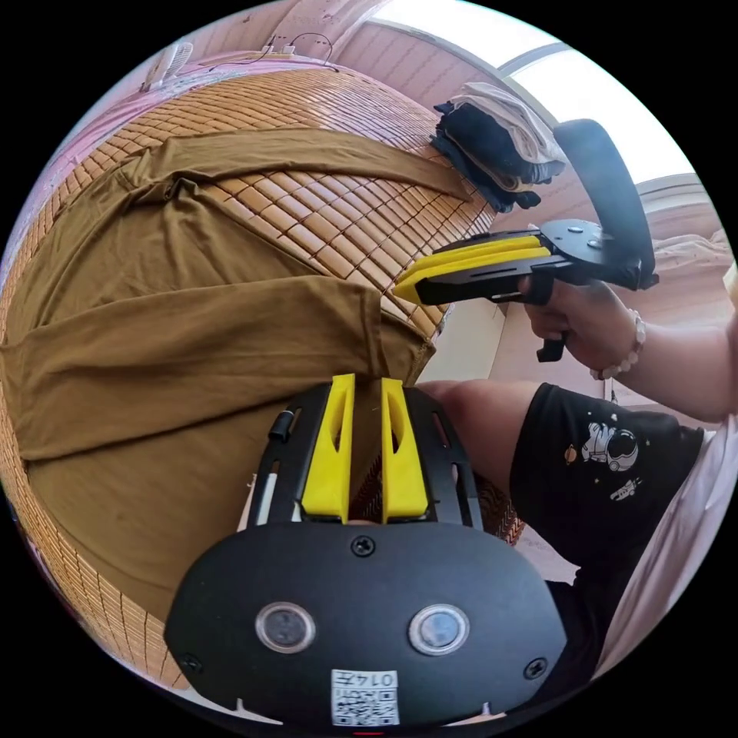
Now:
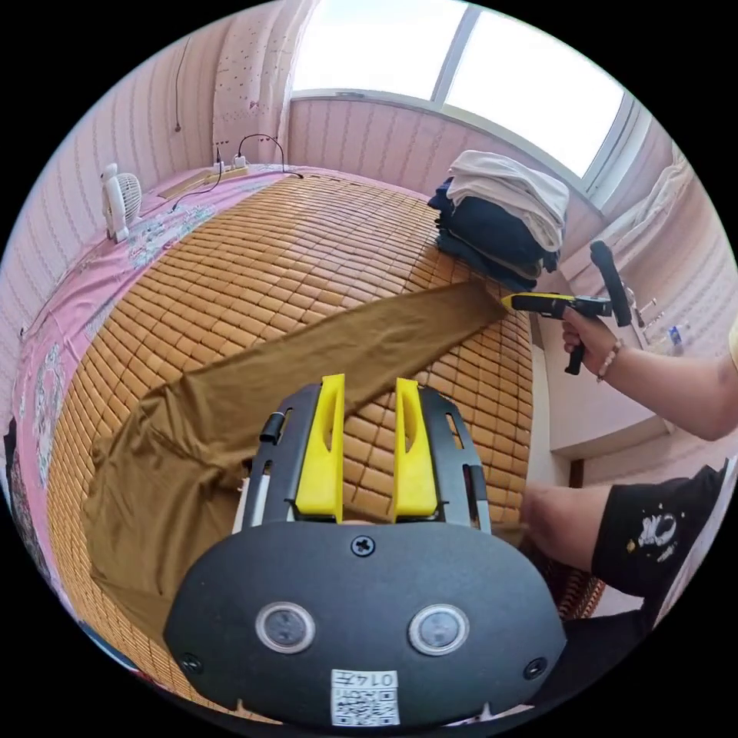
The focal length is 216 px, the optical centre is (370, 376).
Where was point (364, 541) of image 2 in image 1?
on the gripper
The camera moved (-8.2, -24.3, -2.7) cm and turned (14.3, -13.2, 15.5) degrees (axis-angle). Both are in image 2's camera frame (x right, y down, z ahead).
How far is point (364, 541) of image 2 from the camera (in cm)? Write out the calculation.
Same point in image 1: it moves with the camera, so can't triangulate
Estimated depth ≈ 4.7 cm
